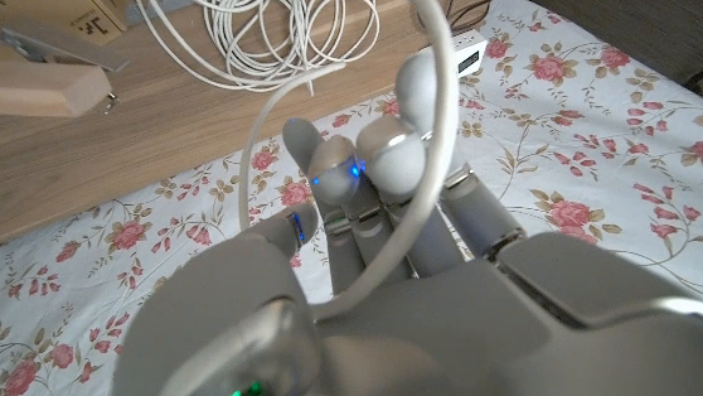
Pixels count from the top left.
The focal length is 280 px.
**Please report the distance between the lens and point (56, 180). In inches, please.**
18.8

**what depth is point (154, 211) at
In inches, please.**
21.4

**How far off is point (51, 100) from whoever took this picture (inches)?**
4.9

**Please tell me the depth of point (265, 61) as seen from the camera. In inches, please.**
19.1

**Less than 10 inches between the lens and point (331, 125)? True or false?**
false

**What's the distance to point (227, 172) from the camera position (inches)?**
22.6

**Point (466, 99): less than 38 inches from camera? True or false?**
true

